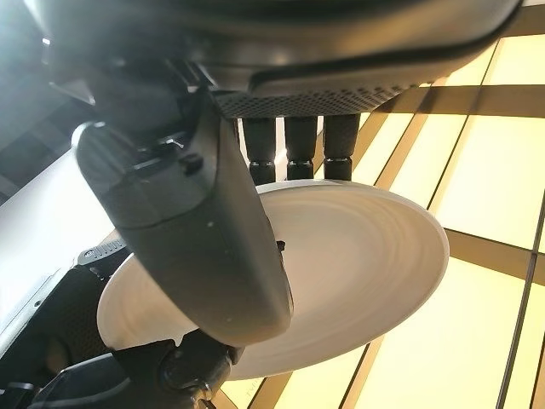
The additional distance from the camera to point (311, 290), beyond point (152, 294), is 2 inches.
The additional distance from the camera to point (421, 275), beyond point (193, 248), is 4 inches.
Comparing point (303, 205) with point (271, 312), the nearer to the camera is point (271, 312).
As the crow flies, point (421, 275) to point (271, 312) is 5 inches.
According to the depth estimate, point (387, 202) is 4 inches from the camera.
